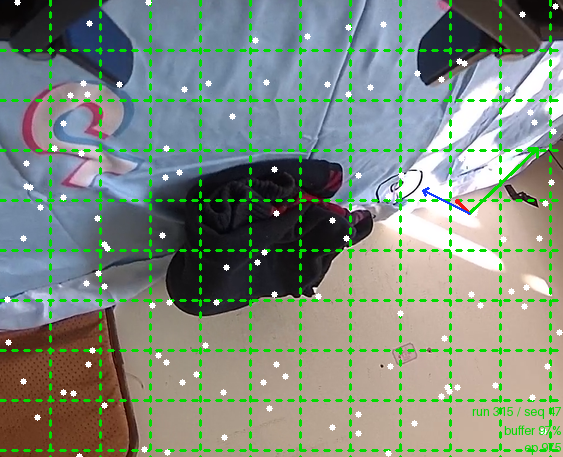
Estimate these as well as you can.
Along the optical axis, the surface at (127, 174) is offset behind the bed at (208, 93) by 4.6 cm.
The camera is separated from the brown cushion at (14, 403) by 43.3 cm.
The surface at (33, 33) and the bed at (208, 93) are 20.5 cm apart.
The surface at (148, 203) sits 35.6 cm from the camera.
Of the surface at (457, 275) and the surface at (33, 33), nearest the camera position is the surface at (33, 33).
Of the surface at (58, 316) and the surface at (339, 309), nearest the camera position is the surface at (58, 316).
